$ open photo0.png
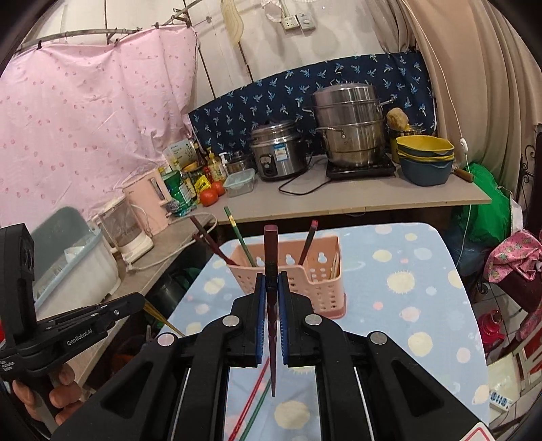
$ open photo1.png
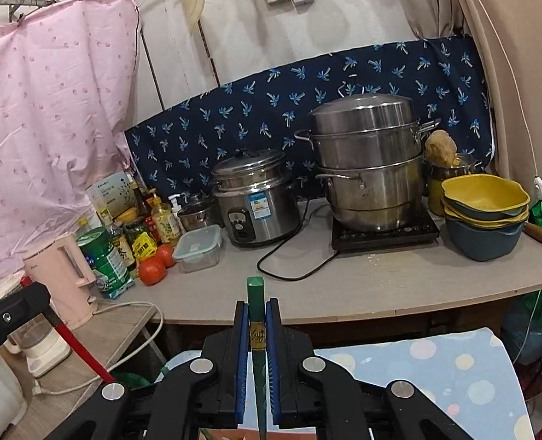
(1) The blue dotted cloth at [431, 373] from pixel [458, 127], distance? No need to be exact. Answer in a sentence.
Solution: The straight-line distance between the blue dotted cloth at [431, 373] and pixel [458, 127] is 768 millimeters.
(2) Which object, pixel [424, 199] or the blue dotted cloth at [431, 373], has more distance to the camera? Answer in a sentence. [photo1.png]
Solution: Of pixel [424, 199] and the blue dotted cloth at [431, 373], the one farther from the camera is pixel [424, 199].
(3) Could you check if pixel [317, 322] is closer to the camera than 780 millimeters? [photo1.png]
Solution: yes
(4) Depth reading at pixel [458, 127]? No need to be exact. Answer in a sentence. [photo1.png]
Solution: From the lens, pixel [458, 127] is about 759 millimeters away.
